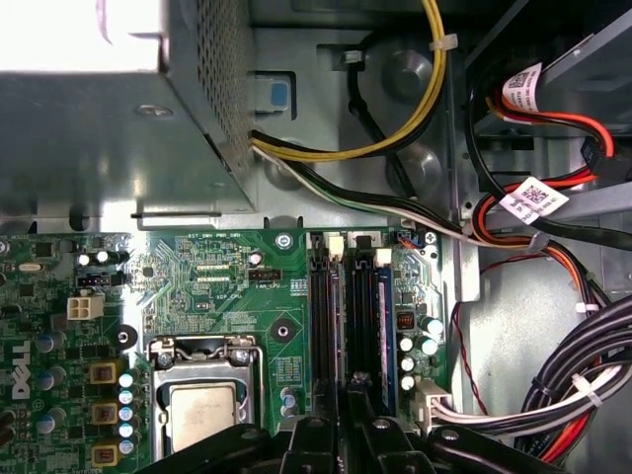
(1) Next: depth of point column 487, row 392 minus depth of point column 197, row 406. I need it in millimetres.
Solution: 31 millimetres
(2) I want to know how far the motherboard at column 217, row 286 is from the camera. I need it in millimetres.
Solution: 188 millimetres
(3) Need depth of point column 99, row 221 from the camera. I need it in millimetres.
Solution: 191 millimetres
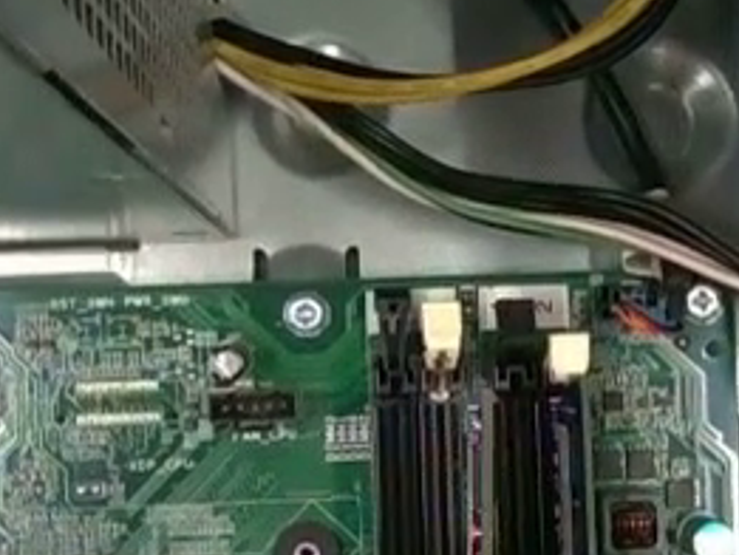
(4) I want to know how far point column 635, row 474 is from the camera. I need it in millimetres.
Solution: 201 millimetres
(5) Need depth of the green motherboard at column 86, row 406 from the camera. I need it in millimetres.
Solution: 204 millimetres
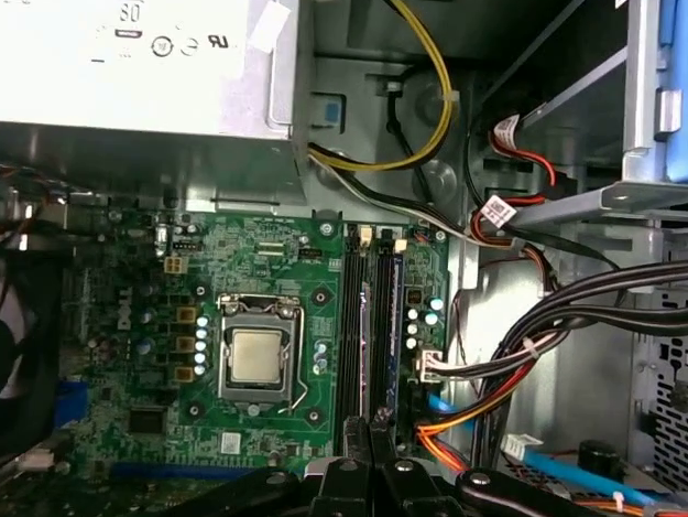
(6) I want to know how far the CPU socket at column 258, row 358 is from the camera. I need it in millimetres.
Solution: 267 millimetres
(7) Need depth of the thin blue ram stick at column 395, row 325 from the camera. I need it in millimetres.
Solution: 257 millimetres
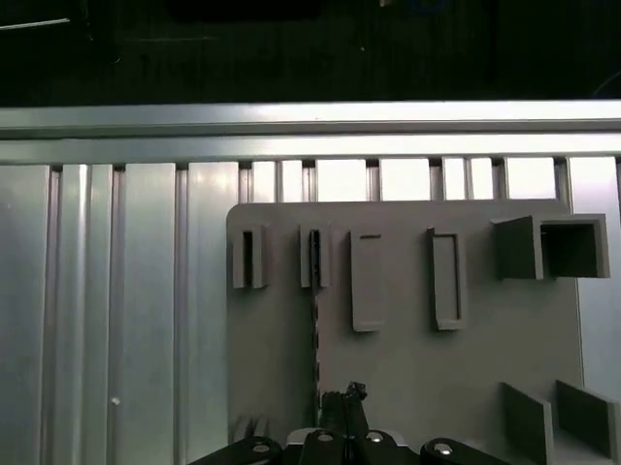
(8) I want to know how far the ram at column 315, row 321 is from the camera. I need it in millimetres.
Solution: 220 millimetres
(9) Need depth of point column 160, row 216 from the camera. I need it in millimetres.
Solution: 234 millimetres
